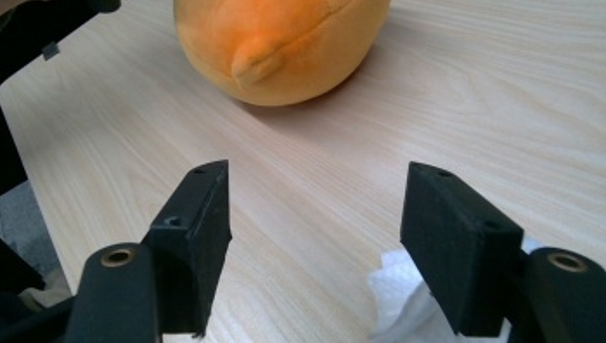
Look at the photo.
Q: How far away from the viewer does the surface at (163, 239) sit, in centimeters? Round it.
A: 7 centimeters.
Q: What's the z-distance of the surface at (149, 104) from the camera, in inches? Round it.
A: 12 inches.
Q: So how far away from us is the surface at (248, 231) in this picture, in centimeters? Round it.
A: 21 centimeters.
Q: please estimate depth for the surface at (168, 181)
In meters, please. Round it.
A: 0.25 meters.
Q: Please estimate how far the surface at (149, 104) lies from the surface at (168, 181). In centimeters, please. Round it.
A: 10 centimeters.
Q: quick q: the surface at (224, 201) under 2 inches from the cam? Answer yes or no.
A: No.
